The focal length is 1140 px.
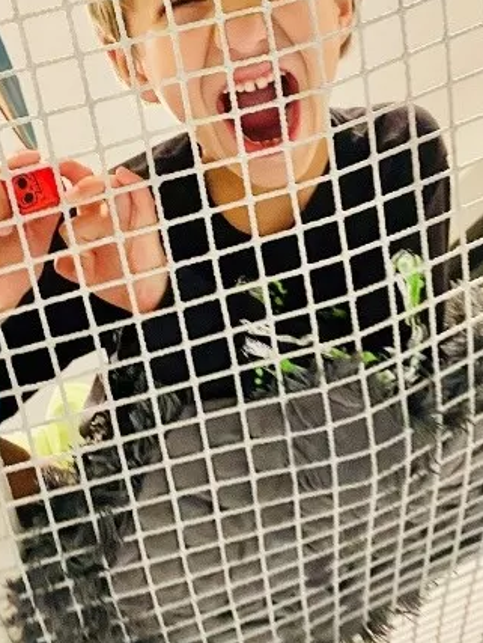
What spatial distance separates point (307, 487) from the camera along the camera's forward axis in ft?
1.32

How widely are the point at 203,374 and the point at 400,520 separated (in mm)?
104

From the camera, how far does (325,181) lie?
368mm

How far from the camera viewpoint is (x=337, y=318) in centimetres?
40

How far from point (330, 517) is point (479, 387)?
7cm

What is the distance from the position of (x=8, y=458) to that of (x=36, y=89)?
0.13 meters

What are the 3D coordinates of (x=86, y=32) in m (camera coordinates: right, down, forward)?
(-0.08, -0.15, 0.60)

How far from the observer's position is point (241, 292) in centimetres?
37

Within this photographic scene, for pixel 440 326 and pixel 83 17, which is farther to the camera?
pixel 83 17

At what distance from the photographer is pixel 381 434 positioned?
0.40 m

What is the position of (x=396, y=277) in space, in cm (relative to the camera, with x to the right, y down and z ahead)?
(5, -1, 38)

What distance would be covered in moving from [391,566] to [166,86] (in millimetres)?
225

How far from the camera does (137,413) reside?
364 mm

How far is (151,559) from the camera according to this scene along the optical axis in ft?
1.28

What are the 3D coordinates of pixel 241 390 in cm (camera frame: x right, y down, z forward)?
(0, 2, 37)

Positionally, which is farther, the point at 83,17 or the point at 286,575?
the point at 83,17

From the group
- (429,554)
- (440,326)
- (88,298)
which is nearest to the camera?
(88,298)

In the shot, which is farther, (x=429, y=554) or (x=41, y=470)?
(x=429, y=554)

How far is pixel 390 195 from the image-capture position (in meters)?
0.34

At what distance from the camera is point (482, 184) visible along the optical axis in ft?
1.43

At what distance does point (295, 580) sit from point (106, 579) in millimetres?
76

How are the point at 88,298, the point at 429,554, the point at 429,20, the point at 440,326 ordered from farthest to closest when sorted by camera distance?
the point at 429,20, the point at 429,554, the point at 440,326, the point at 88,298

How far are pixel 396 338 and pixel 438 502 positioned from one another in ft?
0.29
